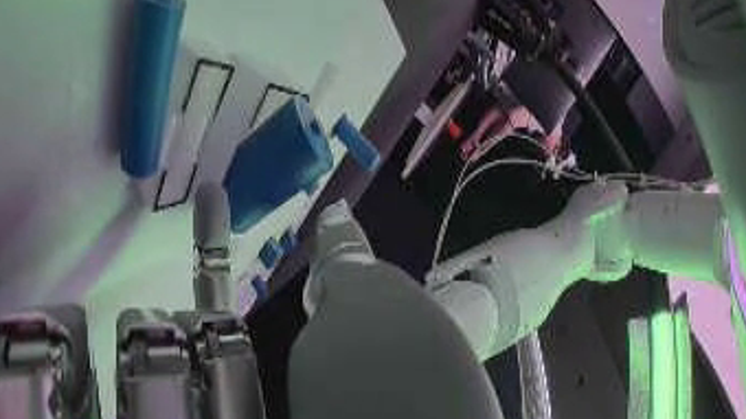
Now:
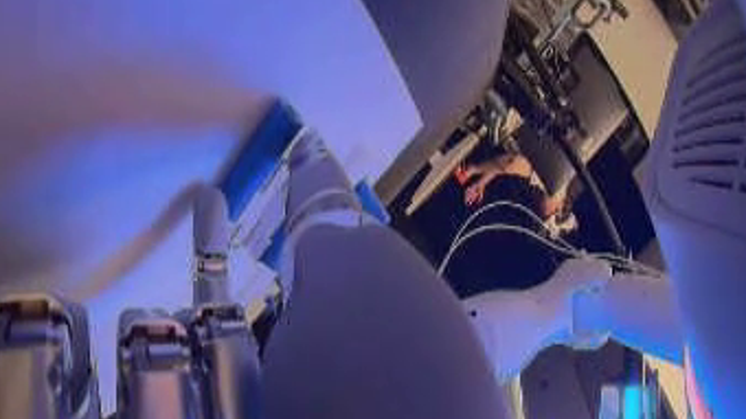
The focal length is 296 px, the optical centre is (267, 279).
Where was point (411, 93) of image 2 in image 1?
[386, 4]
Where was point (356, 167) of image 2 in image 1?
[334, 103]
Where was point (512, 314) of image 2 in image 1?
[530, 254]
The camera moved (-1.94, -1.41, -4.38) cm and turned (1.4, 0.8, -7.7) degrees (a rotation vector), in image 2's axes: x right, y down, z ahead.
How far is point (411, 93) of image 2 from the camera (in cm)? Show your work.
Match in image 1: (386, 4)
Lens distortion: too large to triangulate
Estimated depth ≈ 21.5 cm
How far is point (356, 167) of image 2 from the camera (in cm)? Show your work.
Match in image 1: (334, 103)
Lens distortion: too large to triangulate
Estimated depth ≈ 25.6 cm
